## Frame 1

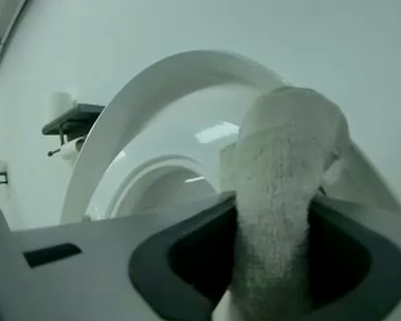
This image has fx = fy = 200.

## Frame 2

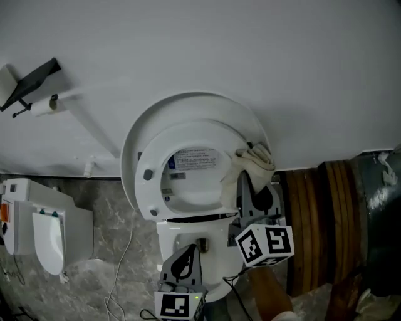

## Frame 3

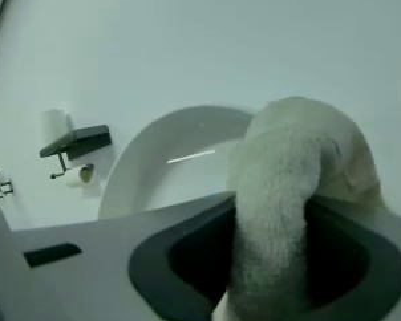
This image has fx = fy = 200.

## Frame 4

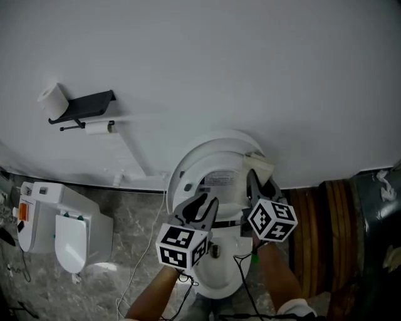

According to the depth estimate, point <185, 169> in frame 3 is 9.5 inches from the camera.
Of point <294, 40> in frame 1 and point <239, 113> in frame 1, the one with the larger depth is point <294, 40> in frame 1.
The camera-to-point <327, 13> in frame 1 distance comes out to 9.0 inches.
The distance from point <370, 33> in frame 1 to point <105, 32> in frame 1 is 28.8 inches.
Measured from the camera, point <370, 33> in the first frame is 7.8 inches away.
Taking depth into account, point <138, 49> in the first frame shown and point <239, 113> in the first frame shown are 16.4 inches apart.
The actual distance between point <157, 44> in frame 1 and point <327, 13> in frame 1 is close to 15.4 inches.
